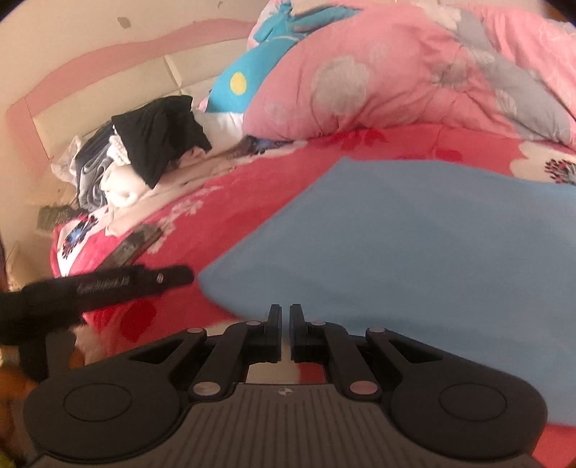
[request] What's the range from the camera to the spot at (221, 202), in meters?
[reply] roughly 0.362 m
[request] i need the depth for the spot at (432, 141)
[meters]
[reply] roughly 0.371 m
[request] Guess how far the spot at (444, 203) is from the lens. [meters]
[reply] roughly 0.226 m
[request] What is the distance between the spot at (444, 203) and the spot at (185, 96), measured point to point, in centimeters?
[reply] roughly 58.6 cm
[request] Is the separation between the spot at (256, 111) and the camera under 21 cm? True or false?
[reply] false
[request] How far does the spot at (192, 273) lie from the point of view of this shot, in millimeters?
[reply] roughly 194 mm
